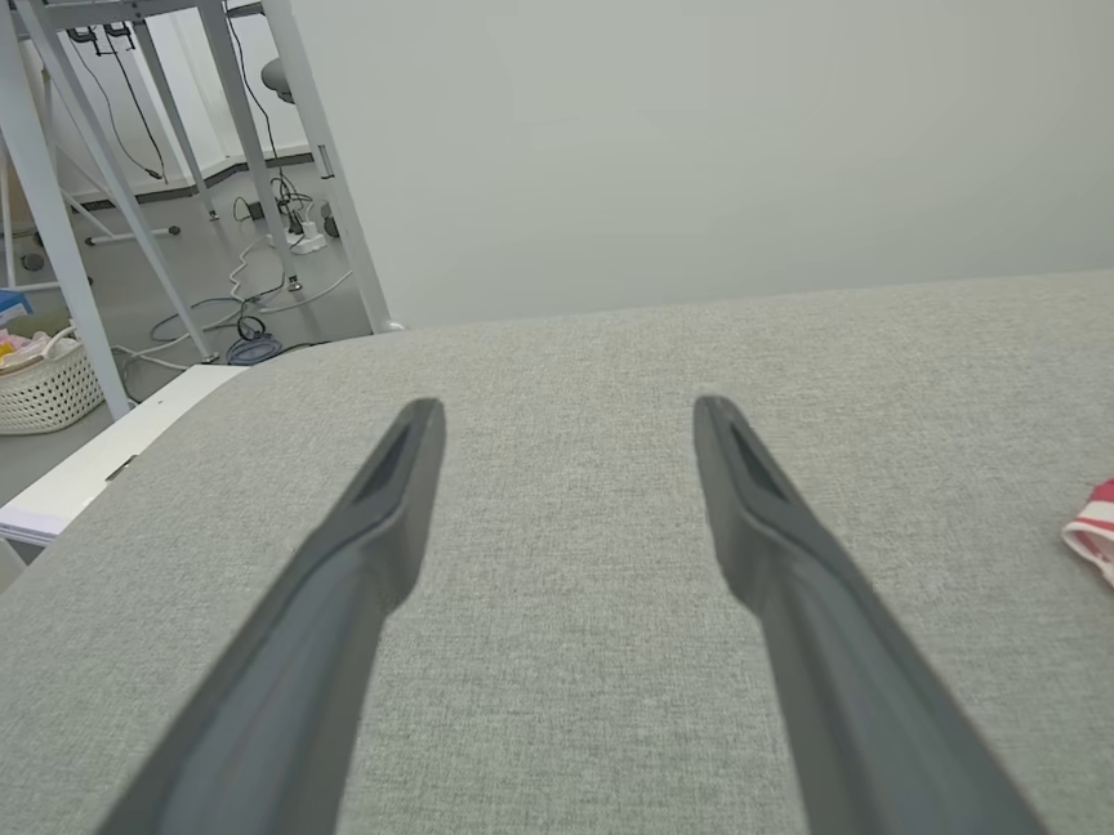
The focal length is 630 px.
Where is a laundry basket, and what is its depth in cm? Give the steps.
Location: (35, 398)
Edges: (11, 369), (42, 432)
Size in the image = sqrt((42 - 11)**2 + (432 - 369)**2) = 70 px
Physical size ~ 13.4 cm
Distance from the camera = focal length * physical size / size in the image = 630 * 13.4 / 70 = 120.6 cm
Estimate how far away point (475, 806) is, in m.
0.19
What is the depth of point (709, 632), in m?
0.22
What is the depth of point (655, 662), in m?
0.21
